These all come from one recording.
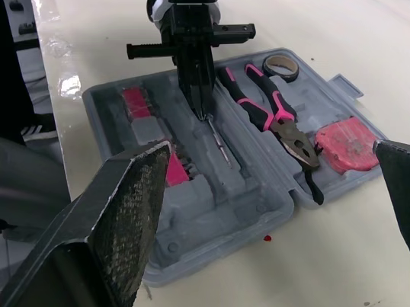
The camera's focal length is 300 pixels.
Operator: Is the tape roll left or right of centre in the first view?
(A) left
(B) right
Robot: B
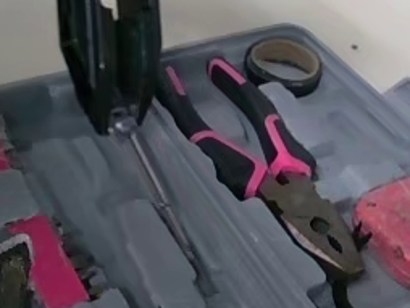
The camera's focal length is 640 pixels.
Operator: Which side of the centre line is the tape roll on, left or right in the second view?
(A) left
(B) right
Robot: B
